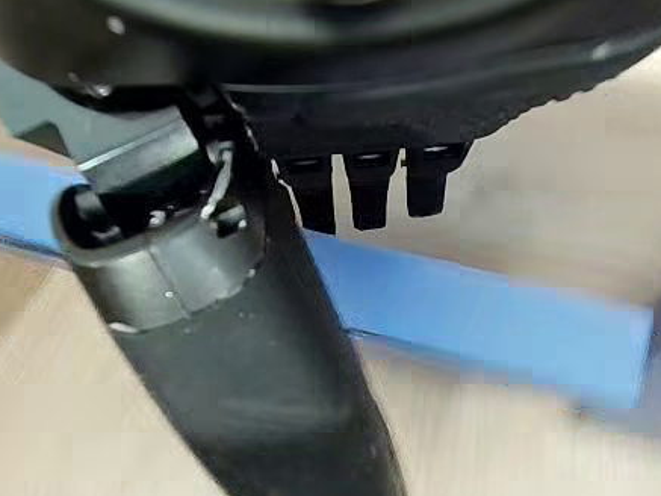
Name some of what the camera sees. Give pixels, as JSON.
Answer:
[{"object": "folder", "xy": [483, 325]}]

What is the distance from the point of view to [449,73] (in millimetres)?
53

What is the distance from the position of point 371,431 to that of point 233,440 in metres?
0.021

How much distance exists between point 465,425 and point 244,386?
0.288 metres

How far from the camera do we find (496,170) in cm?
22.2

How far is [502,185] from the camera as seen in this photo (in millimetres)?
228

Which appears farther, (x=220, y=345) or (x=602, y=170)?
(x=602, y=170)

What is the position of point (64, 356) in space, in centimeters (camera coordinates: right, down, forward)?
(-20.8, 8.5, 34.2)

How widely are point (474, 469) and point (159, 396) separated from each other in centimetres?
28.8

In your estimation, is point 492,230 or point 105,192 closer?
point 105,192

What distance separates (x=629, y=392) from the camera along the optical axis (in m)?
0.149

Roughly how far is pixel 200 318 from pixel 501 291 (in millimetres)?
130

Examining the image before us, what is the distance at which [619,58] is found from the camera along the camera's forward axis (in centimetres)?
5.5

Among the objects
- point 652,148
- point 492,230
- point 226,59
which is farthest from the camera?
point 492,230

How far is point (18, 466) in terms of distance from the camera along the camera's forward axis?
0.973 feet

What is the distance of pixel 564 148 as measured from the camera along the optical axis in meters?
0.207

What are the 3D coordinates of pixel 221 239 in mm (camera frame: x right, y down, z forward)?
(-12, -1, 51)

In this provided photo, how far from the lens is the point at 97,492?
0.284 m
